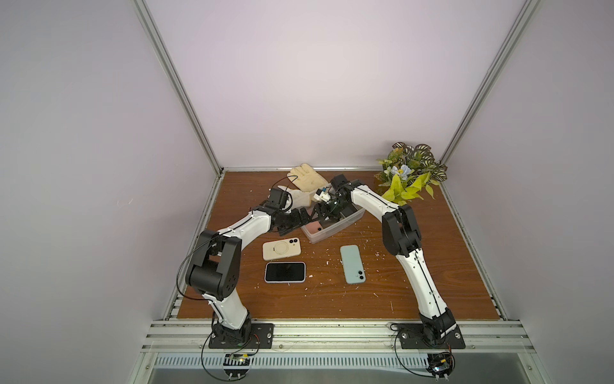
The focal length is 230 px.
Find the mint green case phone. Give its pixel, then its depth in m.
(353, 263), 0.904 m
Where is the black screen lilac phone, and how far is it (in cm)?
(275, 272), 89.1 cm
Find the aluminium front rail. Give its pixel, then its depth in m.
(290, 336), 0.764 m
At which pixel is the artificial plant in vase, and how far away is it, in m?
(407, 172), 0.843 m
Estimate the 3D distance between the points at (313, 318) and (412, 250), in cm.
40.4
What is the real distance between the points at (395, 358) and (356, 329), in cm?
13.8
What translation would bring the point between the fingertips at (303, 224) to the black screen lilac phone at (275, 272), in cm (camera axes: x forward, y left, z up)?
-5.5, 10.2, -17.6
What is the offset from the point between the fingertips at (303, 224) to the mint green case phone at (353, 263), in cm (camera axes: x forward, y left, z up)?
-4.2, -19.9, -14.6
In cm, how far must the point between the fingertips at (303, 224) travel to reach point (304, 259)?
13.6
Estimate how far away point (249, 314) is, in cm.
68.5
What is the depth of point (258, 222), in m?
0.629
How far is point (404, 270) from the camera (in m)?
0.696
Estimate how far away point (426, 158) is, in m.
0.926
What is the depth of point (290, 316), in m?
0.792
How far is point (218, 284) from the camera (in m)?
0.478
